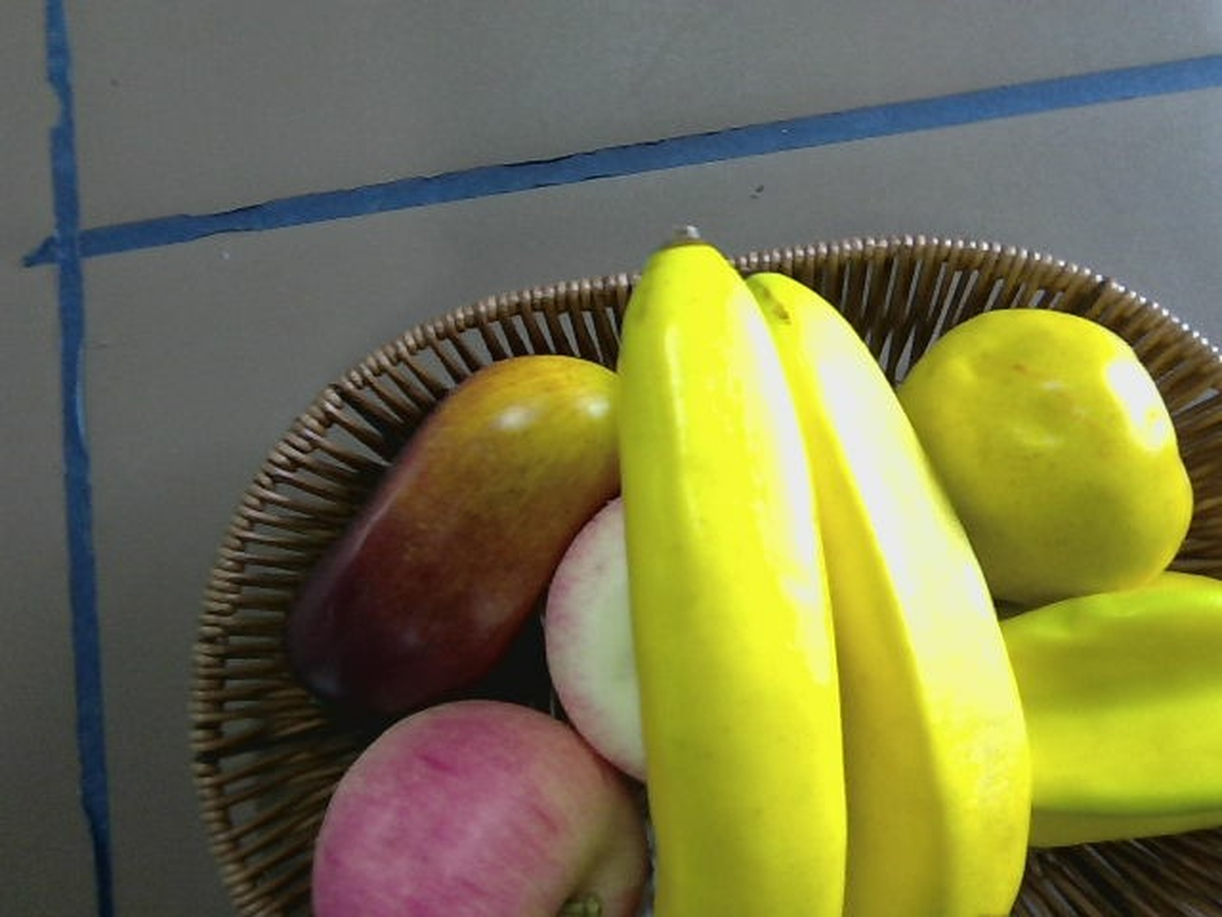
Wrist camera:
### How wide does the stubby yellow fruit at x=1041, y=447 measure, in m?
0.051 metres.

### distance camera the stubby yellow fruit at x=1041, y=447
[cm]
19.8 centimetres.

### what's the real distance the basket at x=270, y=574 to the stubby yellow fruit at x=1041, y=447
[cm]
21.2 centimetres.

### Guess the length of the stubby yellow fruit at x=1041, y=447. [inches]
2.8 inches.

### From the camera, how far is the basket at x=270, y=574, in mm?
263 millimetres.

